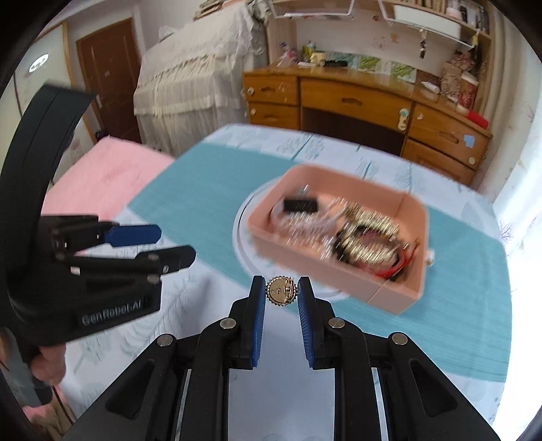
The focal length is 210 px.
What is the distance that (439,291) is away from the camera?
0.178 metres

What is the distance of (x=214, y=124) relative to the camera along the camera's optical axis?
109.3cm

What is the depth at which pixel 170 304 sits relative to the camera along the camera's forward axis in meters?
0.195

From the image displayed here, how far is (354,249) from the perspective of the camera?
19.9 cm

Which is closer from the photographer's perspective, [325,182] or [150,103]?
[325,182]

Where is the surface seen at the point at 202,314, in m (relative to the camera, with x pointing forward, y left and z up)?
(0.188, 0.079, -0.082)

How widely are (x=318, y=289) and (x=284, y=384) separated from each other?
98 mm

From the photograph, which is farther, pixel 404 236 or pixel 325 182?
pixel 325 182

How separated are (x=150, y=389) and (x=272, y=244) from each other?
6.31 inches

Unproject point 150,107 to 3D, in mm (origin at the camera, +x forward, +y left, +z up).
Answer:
(1321, 1140, 1102)

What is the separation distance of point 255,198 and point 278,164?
0.093m

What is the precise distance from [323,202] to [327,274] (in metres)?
0.120

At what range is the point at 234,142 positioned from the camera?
0.409 m

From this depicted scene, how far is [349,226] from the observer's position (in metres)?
0.219

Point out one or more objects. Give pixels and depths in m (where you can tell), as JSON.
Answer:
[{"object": "small round gold brooch", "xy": [282, 295], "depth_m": 0.119}, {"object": "pink open box", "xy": [305, 258], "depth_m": 0.180}, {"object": "white floral plate", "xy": [242, 231]}]

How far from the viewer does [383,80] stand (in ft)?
2.274

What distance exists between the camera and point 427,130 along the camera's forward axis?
1.880 feet

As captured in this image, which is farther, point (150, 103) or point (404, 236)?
point (150, 103)
